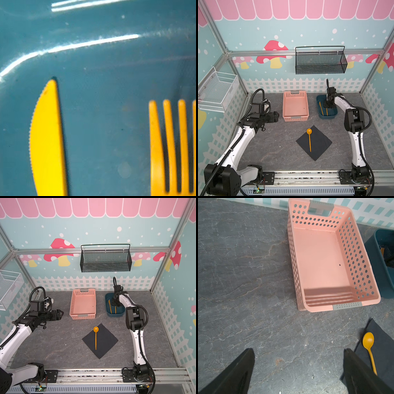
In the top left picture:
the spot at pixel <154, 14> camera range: 0.085 meters
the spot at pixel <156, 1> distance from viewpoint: 0.081 meters
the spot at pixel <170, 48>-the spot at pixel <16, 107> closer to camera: the spot at pixel <170, 48>
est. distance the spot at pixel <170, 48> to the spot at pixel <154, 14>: 0.012 meters
